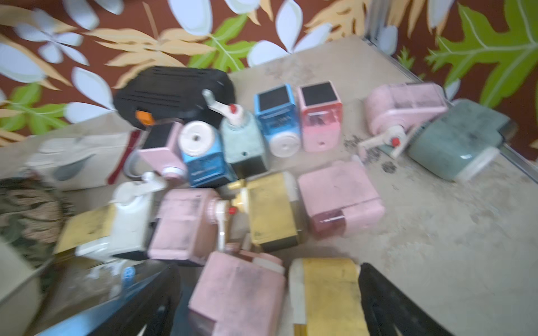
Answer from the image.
Right now, the yellow pencil sharpener @ (x=268, y=198) is thirteen centimetres from the gripper tips.
